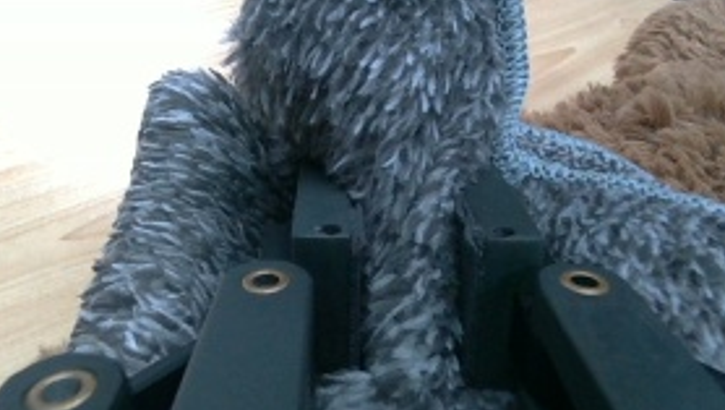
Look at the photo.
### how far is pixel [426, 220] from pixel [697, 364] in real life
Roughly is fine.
Around 4 centimetres.

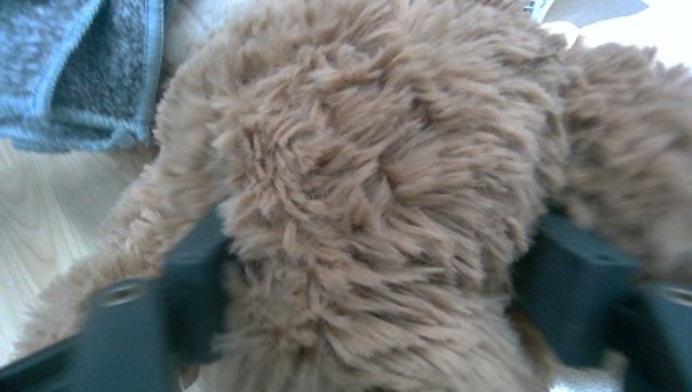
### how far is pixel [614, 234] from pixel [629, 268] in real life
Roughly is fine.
Around 2 centimetres.

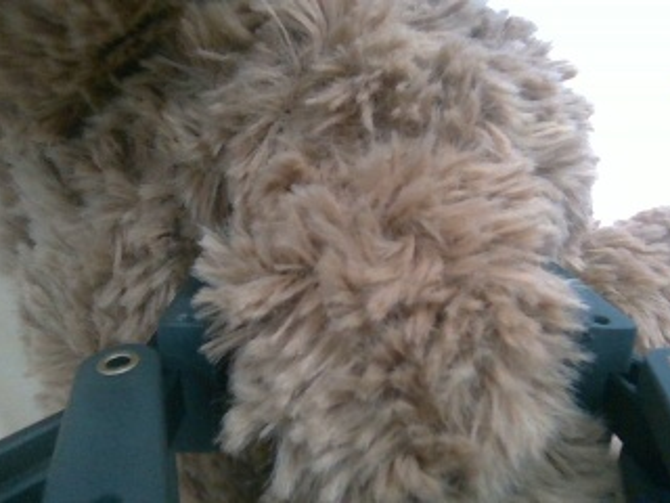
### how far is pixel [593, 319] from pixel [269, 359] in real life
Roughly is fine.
Around 5 centimetres.

